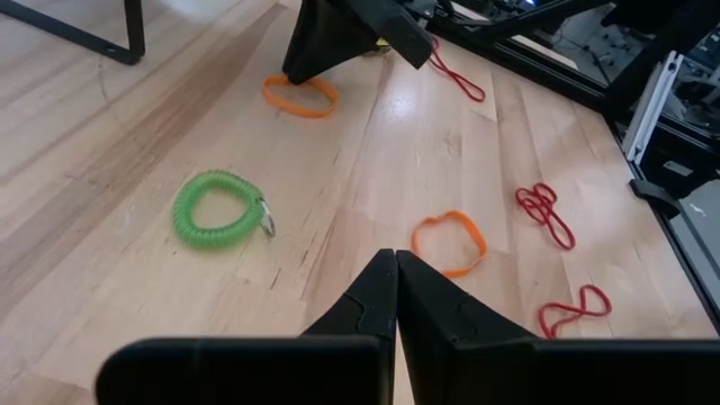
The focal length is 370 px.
In reality, the green coil at (206, 237) is 0.048 m wide.
The green coil at (206, 237) has a depth from the camera of 0.192 m.
